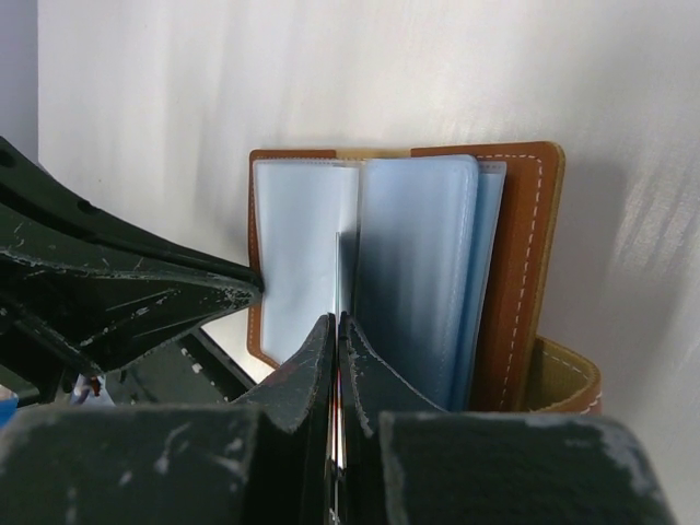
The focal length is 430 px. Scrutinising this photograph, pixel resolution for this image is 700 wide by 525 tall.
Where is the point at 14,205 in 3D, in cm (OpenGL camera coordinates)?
(-12.5, 2.3, -15.8)

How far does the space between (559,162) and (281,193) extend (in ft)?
0.37

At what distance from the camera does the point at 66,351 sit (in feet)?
0.58

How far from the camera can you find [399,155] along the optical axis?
0.15 m

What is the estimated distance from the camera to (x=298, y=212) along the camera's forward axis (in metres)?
0.18

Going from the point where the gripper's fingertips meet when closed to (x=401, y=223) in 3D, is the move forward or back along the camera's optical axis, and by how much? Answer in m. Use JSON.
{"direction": "back", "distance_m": 0.019}

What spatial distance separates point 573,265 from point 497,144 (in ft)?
0.13

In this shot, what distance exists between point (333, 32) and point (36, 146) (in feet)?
1.93

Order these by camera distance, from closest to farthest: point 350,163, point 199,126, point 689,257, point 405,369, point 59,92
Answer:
point 689,257
point 405,369
point 350,163
point 199,126
point 59,92

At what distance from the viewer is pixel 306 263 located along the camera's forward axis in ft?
0.58

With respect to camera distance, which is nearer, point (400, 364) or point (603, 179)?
point (603, 179)

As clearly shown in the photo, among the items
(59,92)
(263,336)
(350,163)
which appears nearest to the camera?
(350,163)

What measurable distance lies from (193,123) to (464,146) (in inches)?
7.41

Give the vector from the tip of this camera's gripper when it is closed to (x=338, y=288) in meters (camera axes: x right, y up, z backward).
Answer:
(-0.001, 0.012, -0.011)

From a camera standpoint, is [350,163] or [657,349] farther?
[350,163]

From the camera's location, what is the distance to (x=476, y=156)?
124 mm

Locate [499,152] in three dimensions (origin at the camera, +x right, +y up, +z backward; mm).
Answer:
(42, 32, -119)

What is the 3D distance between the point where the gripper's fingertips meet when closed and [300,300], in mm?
39

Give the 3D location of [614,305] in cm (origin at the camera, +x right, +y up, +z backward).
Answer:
(6.8, -1.0, -10.9)

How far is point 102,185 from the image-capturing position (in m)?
0.38

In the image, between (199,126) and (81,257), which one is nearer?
(81,257)

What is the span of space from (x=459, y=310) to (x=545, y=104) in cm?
6.2

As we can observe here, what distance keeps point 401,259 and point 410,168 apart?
0.03m

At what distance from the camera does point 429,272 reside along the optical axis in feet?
0.40

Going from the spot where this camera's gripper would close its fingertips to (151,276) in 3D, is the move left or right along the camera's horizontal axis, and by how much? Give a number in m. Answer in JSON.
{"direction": "left", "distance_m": 0.078}

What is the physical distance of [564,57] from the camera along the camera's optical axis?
0.11 meters

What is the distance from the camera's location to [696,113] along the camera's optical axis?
95 mm
